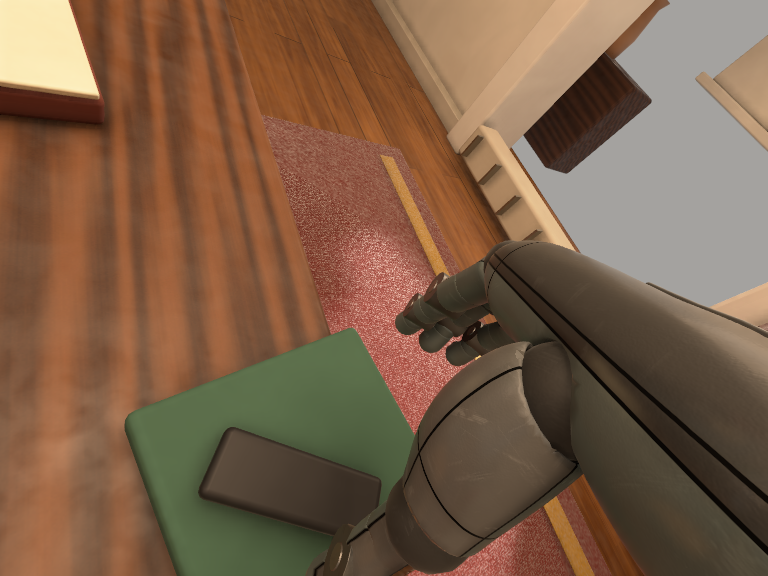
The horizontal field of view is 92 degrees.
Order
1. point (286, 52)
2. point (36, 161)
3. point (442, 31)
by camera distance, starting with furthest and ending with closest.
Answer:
1. point (442, 31)
2. point (286, 52)
3. point (36, 161)

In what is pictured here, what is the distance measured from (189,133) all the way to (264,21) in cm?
153.2

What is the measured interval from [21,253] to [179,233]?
0.398 ft

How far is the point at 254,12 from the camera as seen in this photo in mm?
1616

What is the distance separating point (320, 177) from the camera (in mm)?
1247

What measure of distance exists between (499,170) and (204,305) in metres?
1.58

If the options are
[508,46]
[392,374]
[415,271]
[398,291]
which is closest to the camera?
[392,374]

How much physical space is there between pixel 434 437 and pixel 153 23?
701 mm

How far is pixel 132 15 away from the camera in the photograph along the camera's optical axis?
0.52 metres

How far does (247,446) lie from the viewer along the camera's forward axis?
0.915 feet

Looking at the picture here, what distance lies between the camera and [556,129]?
2.54m

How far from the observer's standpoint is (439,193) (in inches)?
64.85

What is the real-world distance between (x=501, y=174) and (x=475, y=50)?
2.625 ft

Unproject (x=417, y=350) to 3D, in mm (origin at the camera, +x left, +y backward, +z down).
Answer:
(-97, -1073, 180)

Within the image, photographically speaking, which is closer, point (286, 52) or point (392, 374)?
point (392, 374)

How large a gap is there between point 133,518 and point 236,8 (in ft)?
6.26

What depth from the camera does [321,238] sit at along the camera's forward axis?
43.43 inches

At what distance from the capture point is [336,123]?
1.50m

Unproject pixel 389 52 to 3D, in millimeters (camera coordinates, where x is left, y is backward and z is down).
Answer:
(-33, -2207, -1396)

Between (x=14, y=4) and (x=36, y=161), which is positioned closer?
(x=36, y=161)

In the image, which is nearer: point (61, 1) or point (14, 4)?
point (14, 4)

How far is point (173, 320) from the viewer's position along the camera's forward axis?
1.115 feet

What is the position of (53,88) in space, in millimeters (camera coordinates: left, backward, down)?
(312, -351, -188)
